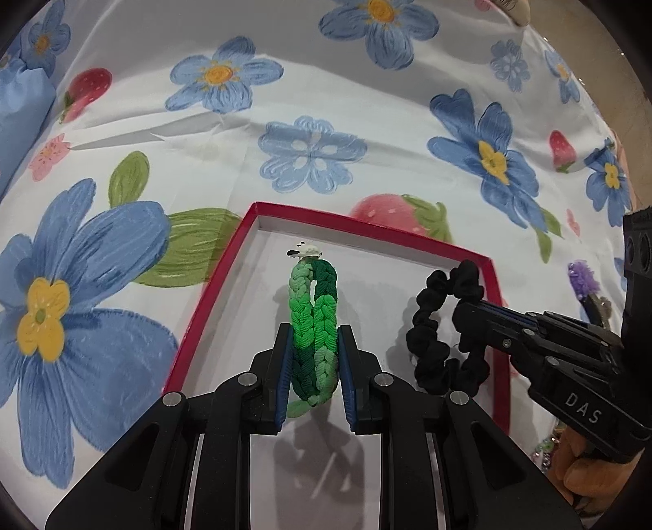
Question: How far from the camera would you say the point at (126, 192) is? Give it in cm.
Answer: 18.1

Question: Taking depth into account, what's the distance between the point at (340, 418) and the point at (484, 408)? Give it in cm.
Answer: 10.8

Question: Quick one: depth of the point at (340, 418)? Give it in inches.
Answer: 5.3

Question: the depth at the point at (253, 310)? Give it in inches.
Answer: 6.5

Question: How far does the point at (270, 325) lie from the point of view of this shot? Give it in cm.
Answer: 16.0

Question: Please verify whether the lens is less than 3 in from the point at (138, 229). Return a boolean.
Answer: false

